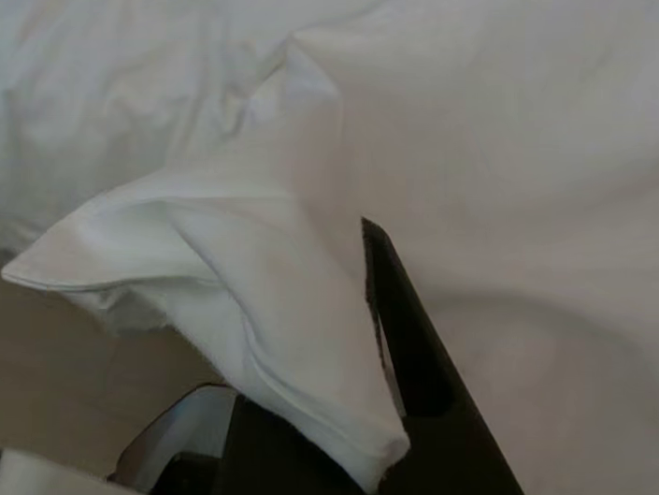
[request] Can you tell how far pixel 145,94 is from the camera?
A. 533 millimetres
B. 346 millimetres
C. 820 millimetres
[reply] A
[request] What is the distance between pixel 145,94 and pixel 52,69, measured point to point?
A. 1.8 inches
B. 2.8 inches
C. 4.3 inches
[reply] C
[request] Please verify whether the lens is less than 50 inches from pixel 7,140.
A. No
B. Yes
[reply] B
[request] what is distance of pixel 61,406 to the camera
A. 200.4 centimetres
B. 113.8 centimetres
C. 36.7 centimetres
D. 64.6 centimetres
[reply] B
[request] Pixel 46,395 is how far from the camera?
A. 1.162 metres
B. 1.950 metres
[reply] A
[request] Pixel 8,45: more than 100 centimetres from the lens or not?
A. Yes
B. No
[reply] B
